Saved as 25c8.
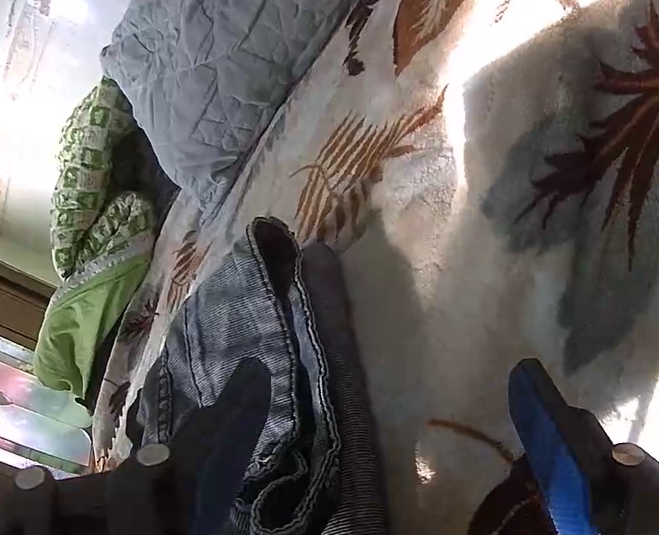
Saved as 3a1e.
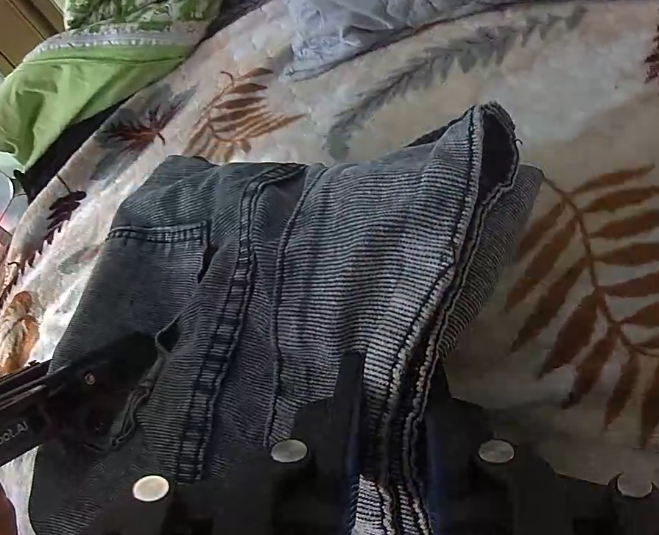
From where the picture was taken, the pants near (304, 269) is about fifteen centimetres away.
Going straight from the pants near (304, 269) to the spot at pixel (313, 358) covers three centimetres.
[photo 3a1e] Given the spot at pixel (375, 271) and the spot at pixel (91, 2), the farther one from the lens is the spot at pixel (91, 2).
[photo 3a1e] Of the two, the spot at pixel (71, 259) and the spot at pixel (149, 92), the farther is the spot at pixel (149, 92).
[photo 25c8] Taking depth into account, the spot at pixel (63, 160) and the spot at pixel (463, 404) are ninety-seven centimetres apart.
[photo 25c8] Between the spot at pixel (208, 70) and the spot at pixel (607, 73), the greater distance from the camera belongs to the spot at pixel (208, 70).
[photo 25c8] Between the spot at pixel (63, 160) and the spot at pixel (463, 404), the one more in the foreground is the spot at pixel (463, 404).
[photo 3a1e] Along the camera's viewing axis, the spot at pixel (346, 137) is thirty-two centimetres out.
